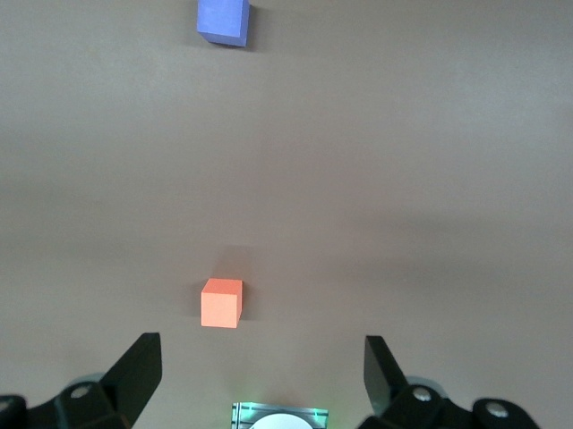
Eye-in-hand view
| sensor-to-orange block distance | 57.7 centimetres |
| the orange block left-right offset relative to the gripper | left by 9.7 centimetres |
